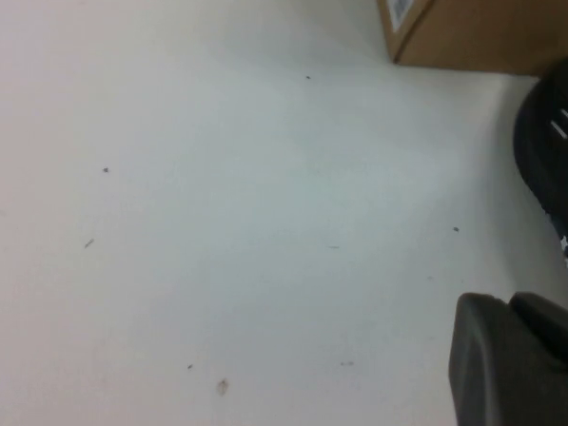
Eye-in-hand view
Between pixel (342, 237) and pixel (467, 48), how far is it, in mm? Roughly is fine.

188 millimetres.

What's the distance from my viewpoint to pixel (551, 260), in mm? Roughly is fine.

416 millimetres.

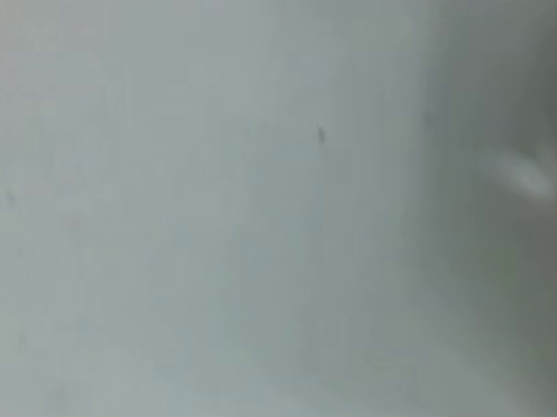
Between pixel (523, 401) and pixel (179, 323), how far is it, in mm? Roughly is fine.

148 millimetres.

What's the distance from my viewpoint to pixel (146, 362), in mm? Roughly is fine.

461 millimetres.

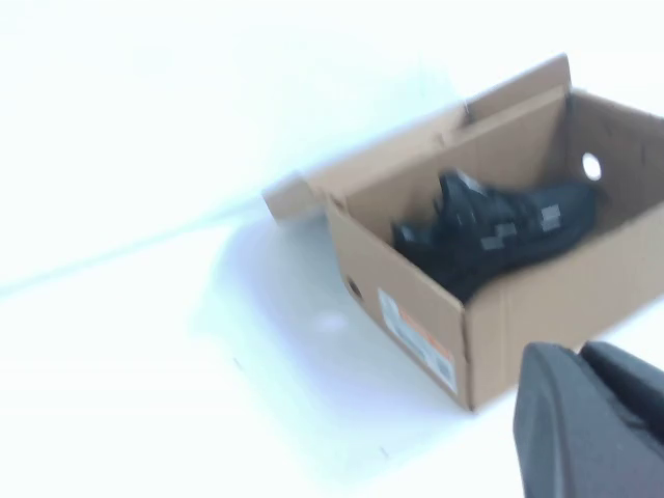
Between pixel (348, 341) and pixel (321, 234), how far is it, in mm? Roughly is fine.

179 millimetres.

What's the distance from my viewpoint to pixel (246, 366), in mm? Roughly is fine.

600 millimetres.

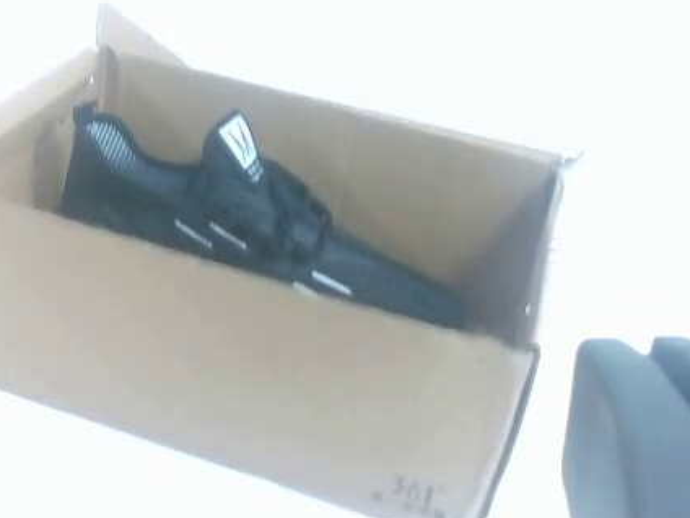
Between pixel (645, 49) and pixel (122, 223), how far is it, in mm? Roughly is fine.

418 millimetres.

What's the distance from my viewpoint to pixel (153, 219), in mm? Roughly is fine.

585 millimetres.

